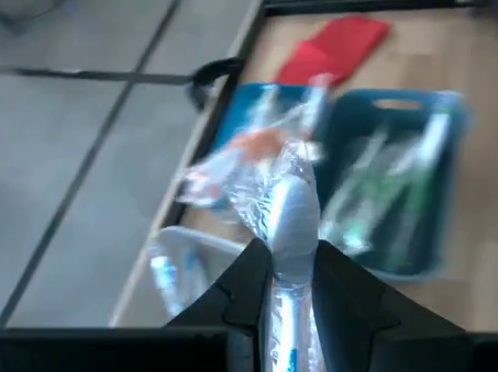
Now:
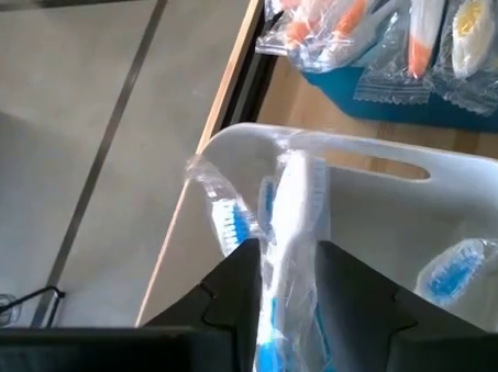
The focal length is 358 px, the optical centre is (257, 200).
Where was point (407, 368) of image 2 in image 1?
on the gripper
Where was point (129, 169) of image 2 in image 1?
[88, 227]
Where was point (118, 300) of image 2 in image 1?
hidden
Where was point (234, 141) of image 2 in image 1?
[178, 235]
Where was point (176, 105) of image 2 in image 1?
[137, 174]
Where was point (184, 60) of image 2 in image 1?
[146, 136]
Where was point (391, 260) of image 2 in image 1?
hidden
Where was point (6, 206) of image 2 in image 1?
out of view
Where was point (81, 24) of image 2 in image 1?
[54, 93]
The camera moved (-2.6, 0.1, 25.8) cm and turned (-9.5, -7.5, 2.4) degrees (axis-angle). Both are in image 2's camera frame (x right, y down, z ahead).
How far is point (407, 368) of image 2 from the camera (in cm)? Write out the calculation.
Match in image 1: it moves with the camera, so can't triangulate
Estimated depth ≈ 5.5 cm
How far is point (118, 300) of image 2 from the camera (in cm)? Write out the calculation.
Match in image 1: hidden, so can't triangulate
Estimated depth ≈ 142.2 cm
